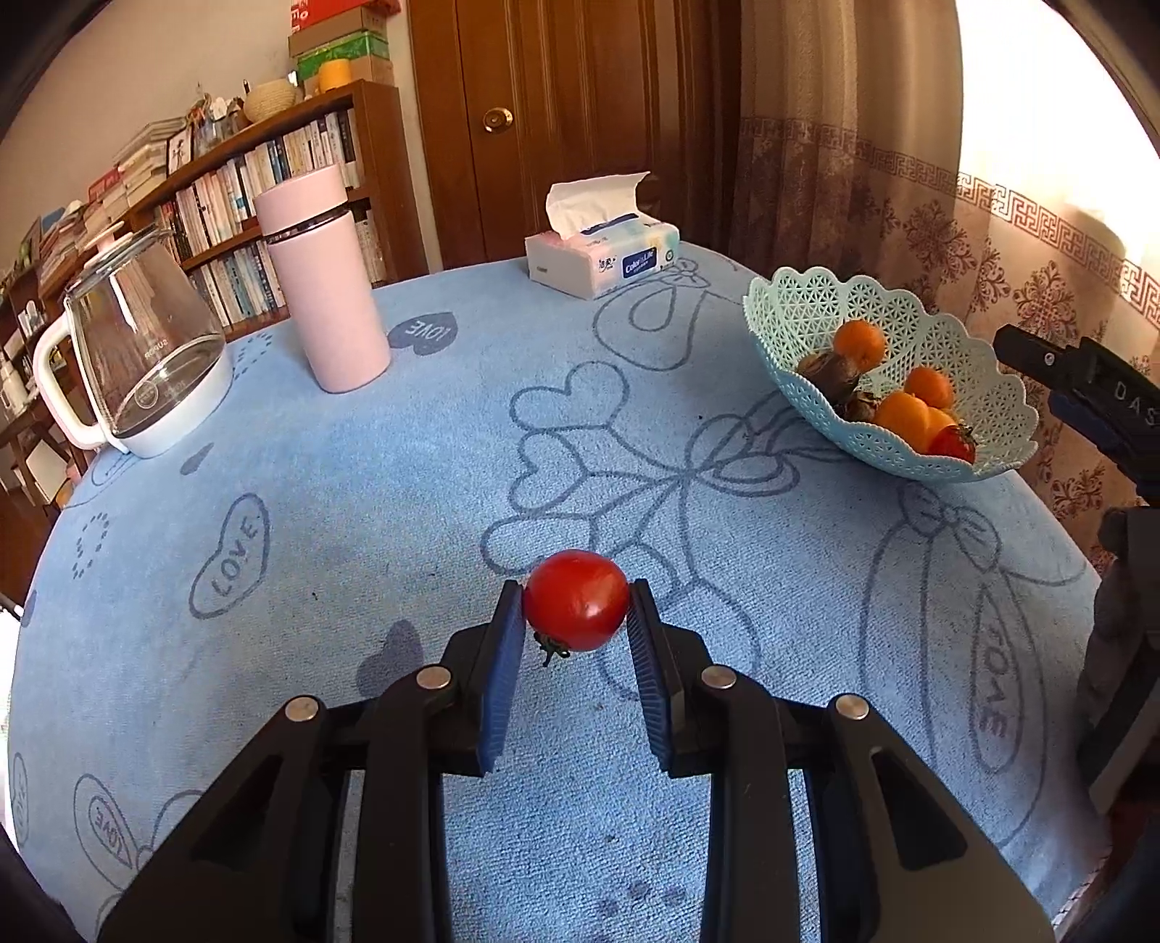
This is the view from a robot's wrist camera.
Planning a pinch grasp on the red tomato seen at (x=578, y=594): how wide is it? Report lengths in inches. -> ~1.1 in
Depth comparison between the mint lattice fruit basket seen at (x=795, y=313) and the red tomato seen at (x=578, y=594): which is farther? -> the mint lattice fruit basket
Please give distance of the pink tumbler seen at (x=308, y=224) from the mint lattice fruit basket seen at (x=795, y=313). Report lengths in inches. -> ~13.4 in
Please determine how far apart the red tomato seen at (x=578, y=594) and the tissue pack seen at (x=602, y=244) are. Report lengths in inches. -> ~13.1 in
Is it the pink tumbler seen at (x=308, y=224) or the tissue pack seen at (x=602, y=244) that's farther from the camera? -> the tissue pack
